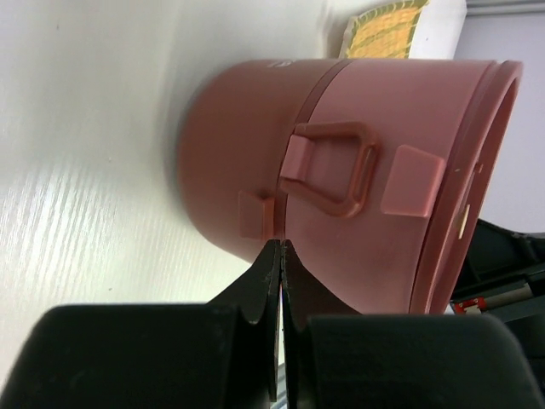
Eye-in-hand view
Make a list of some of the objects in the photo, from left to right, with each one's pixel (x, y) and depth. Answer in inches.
- pink plastic container: [377, 173]; 5.1 in
- yellow woven cloth: [387, 31]; 16.1 in

